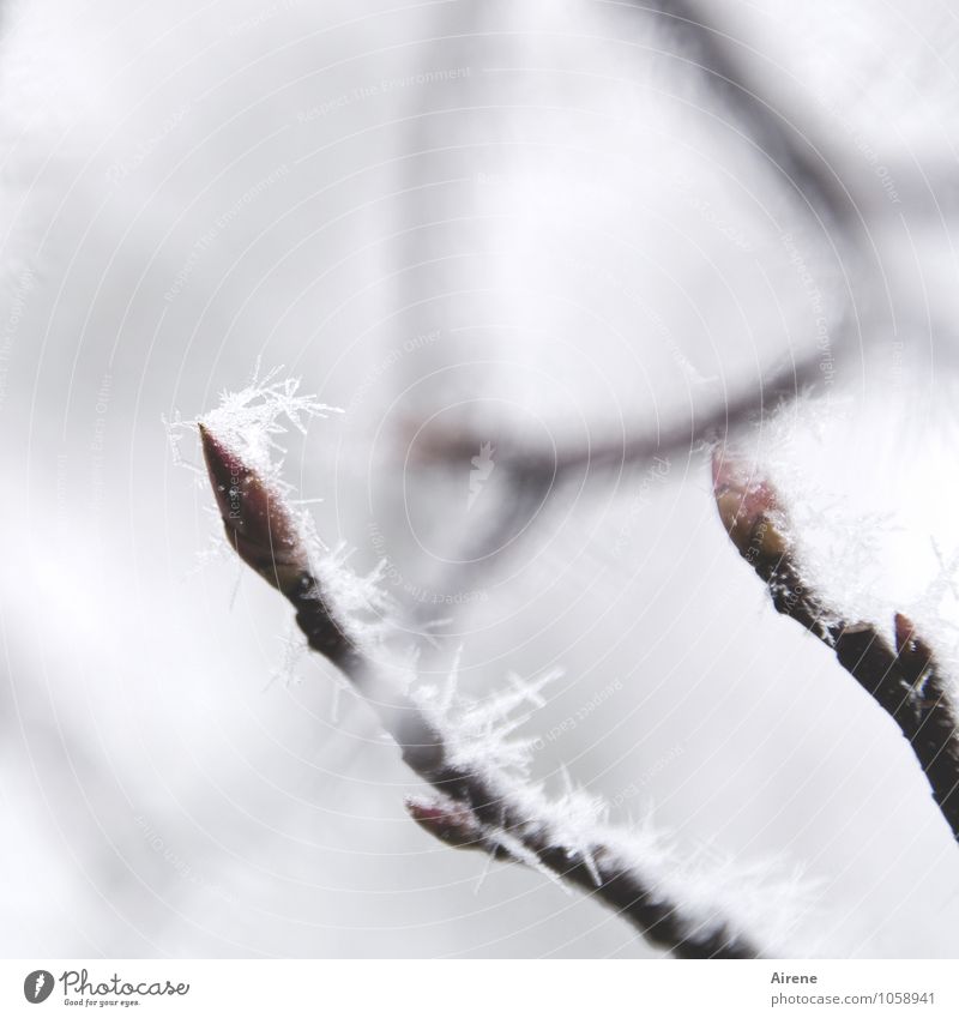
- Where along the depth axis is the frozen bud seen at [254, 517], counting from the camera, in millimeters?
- Its depth is about 61mm.
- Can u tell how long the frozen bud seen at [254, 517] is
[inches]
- Around 0.5in long.
